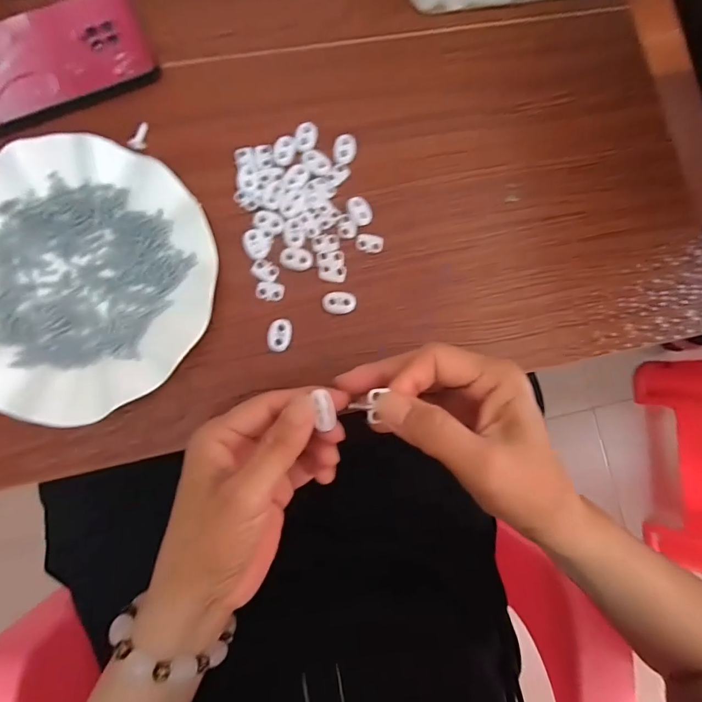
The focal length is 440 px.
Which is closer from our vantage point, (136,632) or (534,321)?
(136,632)

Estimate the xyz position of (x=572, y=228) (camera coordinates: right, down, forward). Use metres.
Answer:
(0.178, -0.098, 0.351)

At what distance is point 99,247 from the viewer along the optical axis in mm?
308

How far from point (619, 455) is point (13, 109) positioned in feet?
3.343

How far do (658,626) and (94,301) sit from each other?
42.3cm

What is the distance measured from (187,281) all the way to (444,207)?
20.6 cm

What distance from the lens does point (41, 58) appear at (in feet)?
1.032

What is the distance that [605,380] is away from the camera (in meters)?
0.904

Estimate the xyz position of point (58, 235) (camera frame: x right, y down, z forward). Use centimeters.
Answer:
(-20.4, -8.1, 30.6)

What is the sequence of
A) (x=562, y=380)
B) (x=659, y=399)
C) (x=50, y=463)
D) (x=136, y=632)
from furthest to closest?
(x=562, y=380)
(x=659, y=399)
(x=50, y=463)
(x=136, y=632)

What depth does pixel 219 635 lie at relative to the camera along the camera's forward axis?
24.3 cm

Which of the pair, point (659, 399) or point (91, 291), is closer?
point (91, 291)

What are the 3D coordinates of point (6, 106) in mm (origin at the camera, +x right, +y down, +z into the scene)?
(-245, -174, 311)

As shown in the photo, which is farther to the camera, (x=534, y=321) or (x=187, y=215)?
(x=534, y=321)

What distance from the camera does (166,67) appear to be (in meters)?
0.338

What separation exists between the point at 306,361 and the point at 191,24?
28.1 cm

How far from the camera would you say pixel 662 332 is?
1.125ft

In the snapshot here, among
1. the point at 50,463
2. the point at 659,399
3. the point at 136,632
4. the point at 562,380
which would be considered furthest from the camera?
the point at 562,380

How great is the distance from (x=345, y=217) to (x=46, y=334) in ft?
0.735

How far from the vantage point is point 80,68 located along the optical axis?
31.7cm

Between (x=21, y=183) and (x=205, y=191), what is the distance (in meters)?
0.120

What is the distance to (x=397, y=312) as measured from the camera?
327 millimetres

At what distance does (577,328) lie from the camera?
0.339 metres
